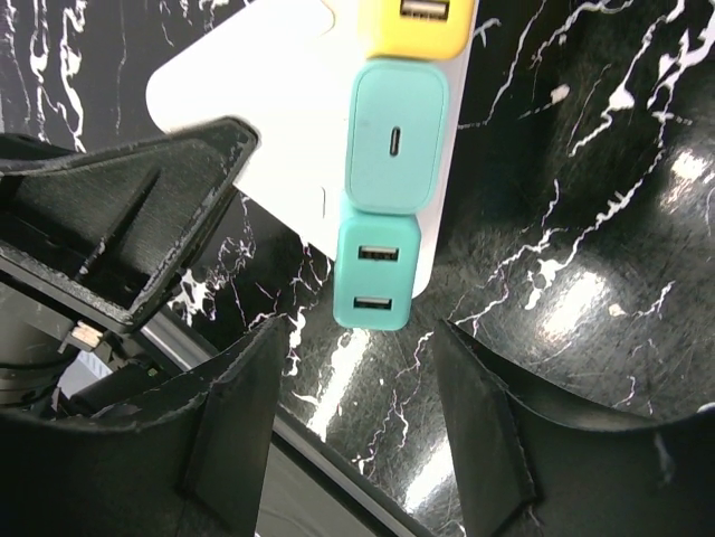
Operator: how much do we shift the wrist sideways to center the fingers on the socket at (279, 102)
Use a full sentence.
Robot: The left/right gap between the gripper fingers and the socket at (279, 102) measures 2.7 centimetres to the left.
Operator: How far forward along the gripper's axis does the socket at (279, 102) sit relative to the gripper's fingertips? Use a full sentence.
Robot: Ignoring sideways offset, the socket at (279, 102) is ahead of the fingertips along the tool axis by 6.6 centimetres.
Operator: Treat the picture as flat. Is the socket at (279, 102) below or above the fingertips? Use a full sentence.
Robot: In the picture, the socket at (279, 102) is above the fingertips.
